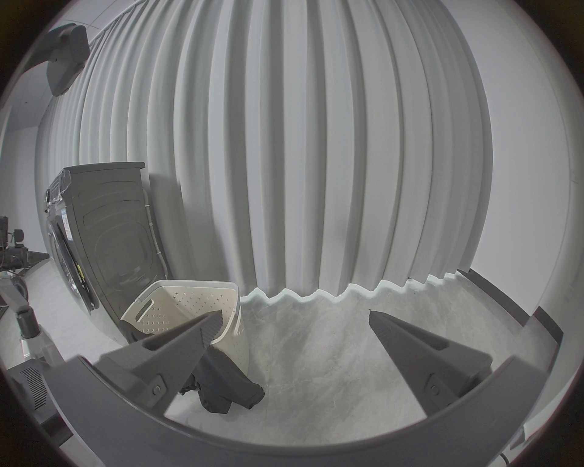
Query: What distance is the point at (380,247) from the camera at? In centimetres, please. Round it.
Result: 81 centimetres.
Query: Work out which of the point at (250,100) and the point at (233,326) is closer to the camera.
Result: The point at (233,326).
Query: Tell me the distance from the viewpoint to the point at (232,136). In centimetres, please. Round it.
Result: 64 centimetres.
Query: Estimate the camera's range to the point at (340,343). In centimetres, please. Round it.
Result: 62 centimetres.
